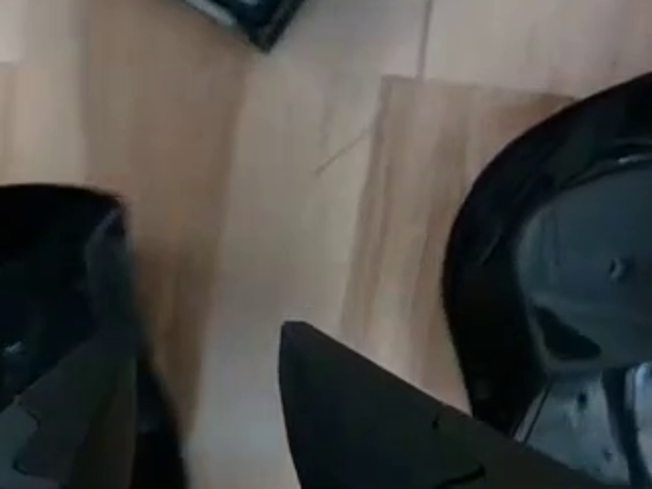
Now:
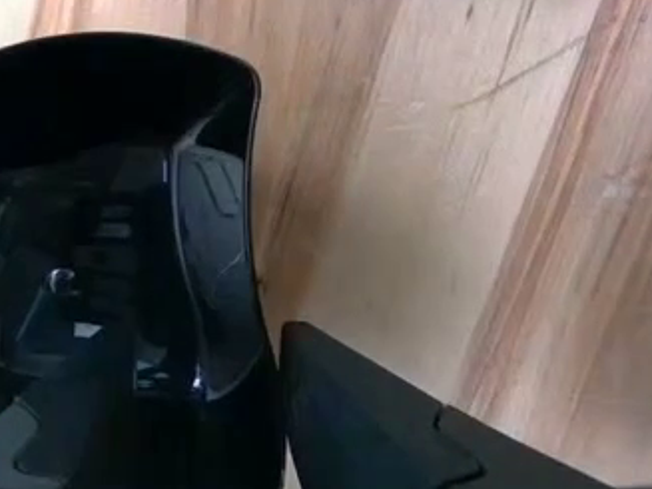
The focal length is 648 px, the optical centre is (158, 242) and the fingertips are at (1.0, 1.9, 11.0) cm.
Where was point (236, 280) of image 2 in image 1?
[136, 340]
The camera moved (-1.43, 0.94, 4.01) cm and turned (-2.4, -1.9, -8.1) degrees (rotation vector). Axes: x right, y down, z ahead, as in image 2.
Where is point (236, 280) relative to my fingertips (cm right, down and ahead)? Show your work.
Match in image 1: (136, 340)
Lens distortion: small
With the camera's turn undone = (136, 340) rotated by (2.4, 1.9, 8.1) degrees = (146, 310)
Disparity in x = 146 - 236 = -90 px
Pixels from centre = 146 - 158 = -12 px
Depth = (focal length * move right - pixels from centre * move ahead) / disparity = (648 * (-1.43) - (-12) * 4.01) / (-90) = (-926.64 - (-48.12)) / (-90) = -878.52 / (-90) = 9.8 cm
Right of the camera = (x - centre x) * depth / focal length = (236 - 158) * 9.8 / 648 = 1.2 cm
Down from the camera = (y - centre y) * depth / focal length = (280 - 242) * 9.8 / 648 = 0.6 cm
From the fingertips = (right, down, depth) - fingertips = (1.2, 0.6, 9.8) - (1.0, 1.9, 11.0) = (0.2, -1.3, -1.2) cm
Is that point where the fingertips would close? maybe
